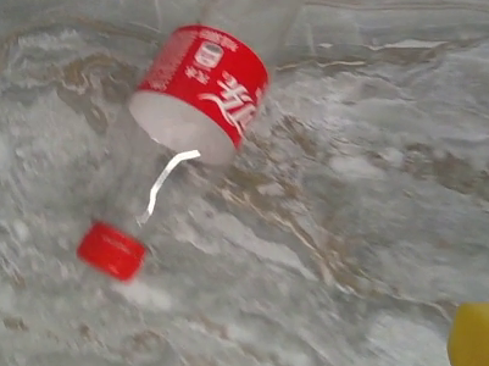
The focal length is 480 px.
[request] In the camera view, which horizontal direction from the bottle is the gripper in?
[reply] right
[request] Which direction on screen, down or up, brings the bottle to the red label?
[reply] up
